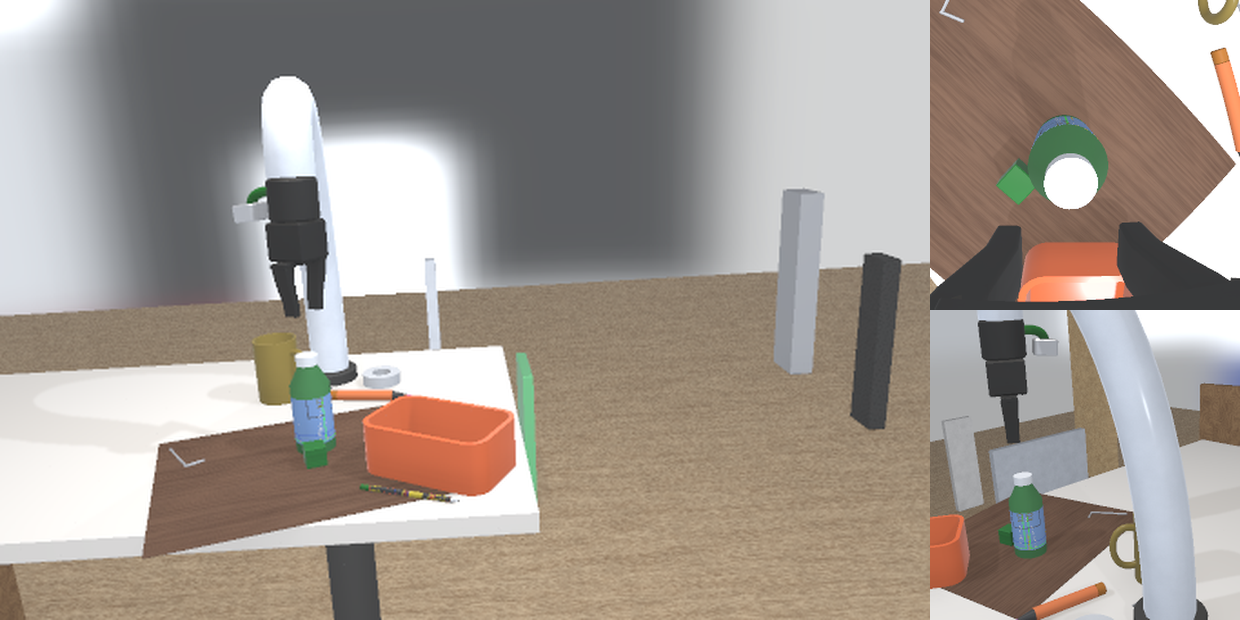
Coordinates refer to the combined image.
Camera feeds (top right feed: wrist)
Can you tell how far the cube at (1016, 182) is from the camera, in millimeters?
It's roughly 296 mm from the lens.
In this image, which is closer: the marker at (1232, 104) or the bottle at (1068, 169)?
Going with the bottle.
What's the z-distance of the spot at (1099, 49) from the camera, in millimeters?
About 306 mm.
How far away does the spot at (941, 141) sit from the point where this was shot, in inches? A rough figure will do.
About 12 in from the camera.
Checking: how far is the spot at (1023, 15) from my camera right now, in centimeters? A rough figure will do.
Its depth is about 29 cm.
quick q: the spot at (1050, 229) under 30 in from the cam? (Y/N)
Y
